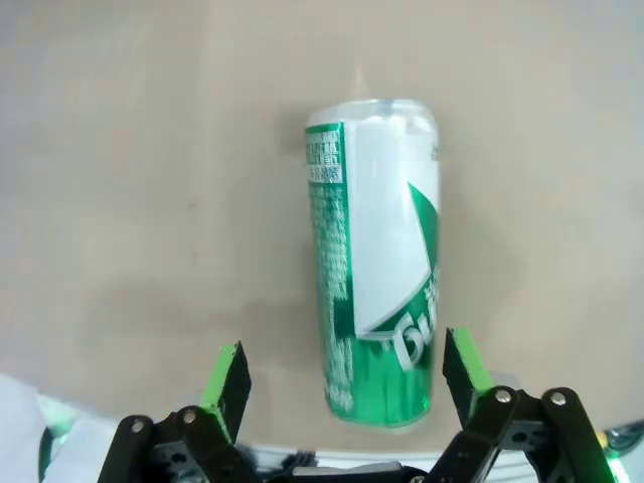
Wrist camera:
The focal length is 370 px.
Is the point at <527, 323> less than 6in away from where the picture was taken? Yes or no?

no

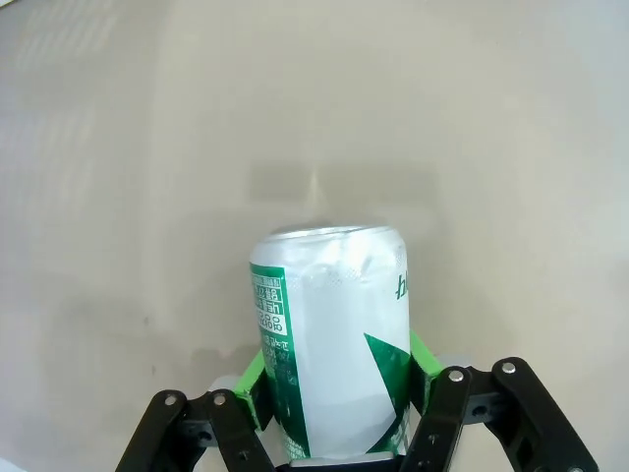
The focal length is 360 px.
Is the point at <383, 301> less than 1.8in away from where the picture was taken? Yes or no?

no

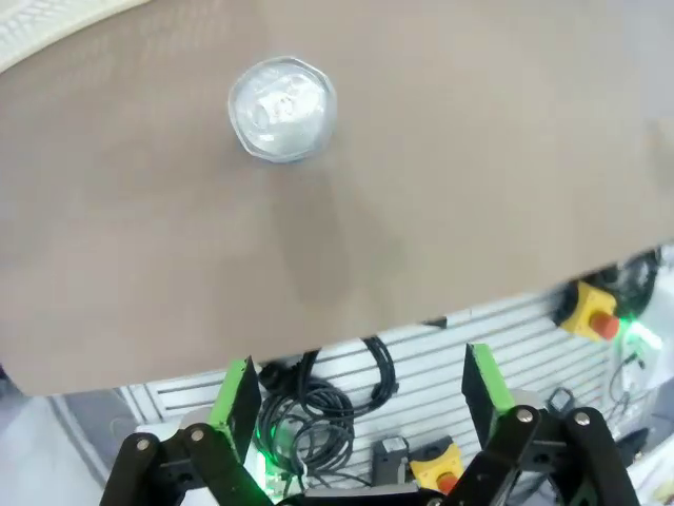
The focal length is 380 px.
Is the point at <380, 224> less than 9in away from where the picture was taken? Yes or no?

no

